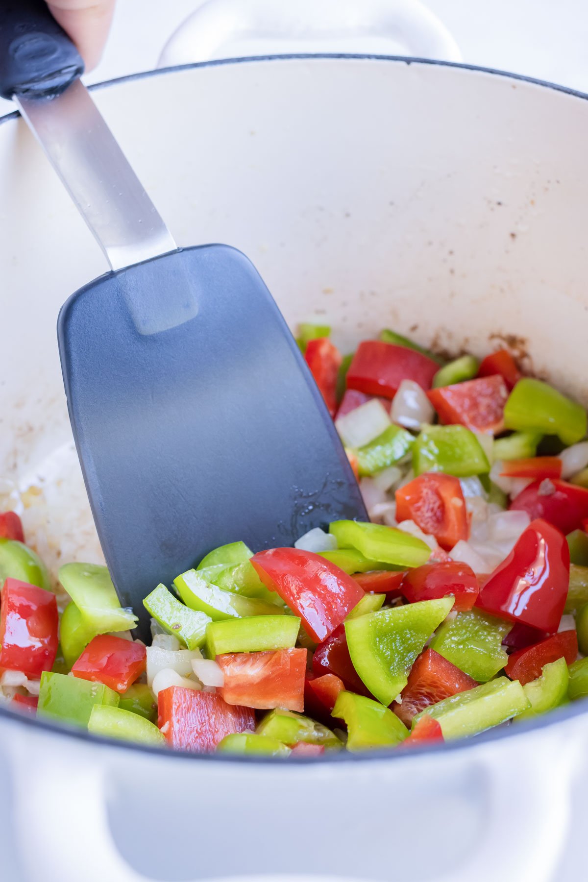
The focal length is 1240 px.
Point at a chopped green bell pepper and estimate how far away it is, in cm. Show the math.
Position in the image: (478, 708)
Edge pixels: (412, 727), (525, 694)
Span in pixels = sqrt((525 - 412)**2 + (727 - 694)**2) = 118 px
True span ~ 2.7 cm
Depth = focal length * true span / span in pixels = 1240 * 2.7 / 118 = 28.4 cm
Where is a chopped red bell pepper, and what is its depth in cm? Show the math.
Position in the image: (530, 579)
Edge pixels: (512, 621), (554, 527)
Span in pixels = sqrt((554 - 512)**2 + (621 - 527)**2) = 103 px
True span ~ 2.7 cm
Depth = focal length * true span / span in pixels = 1240 * 2.7 / 103 = 32.5 cm
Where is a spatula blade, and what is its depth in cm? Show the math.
Position in the image: (196, 417)
Edge pixels: (148, 261), (230, 539)
Span in pixels = sqrt((230 - 148)**2 + (539 - 261)**2) = 290 px
True span ~ 7.9 cm
Depth = focal length * true span / span in pixels = 1240 * 7.9 / 290 = 33.8 cm
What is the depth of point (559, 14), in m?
0.467
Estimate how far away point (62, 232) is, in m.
0.364
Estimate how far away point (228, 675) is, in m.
0.298
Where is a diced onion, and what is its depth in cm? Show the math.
Position in the image: (362, 423)
Edge pixels: (340, 437), (385, 409)
Span in pixels = sqrt((385 - 340)**2 + (437 - 409)**2) = 53 px
True span ~ 1.7 cm
Depth = focal length * true span / span in pixels = 1240 * 1.7 / 53 = 39.8 cm
